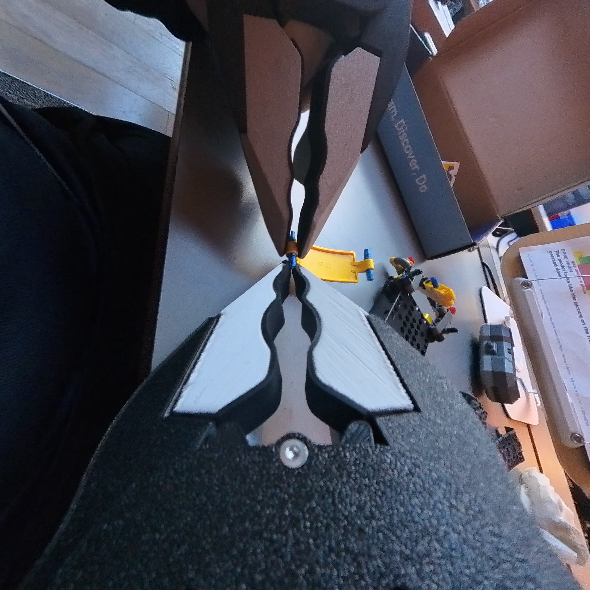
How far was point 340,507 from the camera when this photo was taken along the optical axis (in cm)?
4.4

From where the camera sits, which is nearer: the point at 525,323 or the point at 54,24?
the point at 525,323

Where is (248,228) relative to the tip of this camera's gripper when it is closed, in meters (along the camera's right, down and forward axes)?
(-0.030, -0.030, 0.010)

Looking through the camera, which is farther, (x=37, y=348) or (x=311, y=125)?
(x=311, y=125)

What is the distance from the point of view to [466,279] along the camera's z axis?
0.419 metres

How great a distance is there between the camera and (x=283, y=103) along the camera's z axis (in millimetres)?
113

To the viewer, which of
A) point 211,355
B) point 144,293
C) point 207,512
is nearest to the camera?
point 207,512

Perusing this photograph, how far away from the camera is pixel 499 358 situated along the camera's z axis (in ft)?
1.029

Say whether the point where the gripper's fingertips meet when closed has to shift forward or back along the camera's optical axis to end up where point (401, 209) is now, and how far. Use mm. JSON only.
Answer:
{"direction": "forward", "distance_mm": 173}

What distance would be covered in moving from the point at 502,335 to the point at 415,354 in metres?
0.349

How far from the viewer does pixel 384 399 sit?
0.067 meters

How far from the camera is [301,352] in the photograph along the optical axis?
0.164 metres

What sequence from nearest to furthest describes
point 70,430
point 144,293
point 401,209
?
point 70,430 < point 144,293 < point 401,209

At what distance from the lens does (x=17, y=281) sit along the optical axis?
0.328ft

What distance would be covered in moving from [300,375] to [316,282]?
0.231 feet

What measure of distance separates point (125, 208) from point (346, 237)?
7.30 inches

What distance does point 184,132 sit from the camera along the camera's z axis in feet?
0.494

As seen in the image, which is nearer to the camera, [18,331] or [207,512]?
[207,512]

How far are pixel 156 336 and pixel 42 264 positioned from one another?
0.198 feet

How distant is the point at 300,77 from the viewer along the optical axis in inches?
4.38

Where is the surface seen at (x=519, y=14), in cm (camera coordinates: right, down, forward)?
(36.6, -45.7, 40.4)

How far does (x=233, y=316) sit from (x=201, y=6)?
166 millimetres

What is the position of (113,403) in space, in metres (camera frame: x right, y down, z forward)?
(-0.105, 0.063, 0.143)

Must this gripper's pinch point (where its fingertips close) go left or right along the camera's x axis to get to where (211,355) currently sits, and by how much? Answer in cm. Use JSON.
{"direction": "left", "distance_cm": 2.6}

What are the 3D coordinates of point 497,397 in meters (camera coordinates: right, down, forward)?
(0.260, 0.132, 0.319)

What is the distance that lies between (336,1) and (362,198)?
0.176m

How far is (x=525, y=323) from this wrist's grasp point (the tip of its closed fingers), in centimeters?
37.2
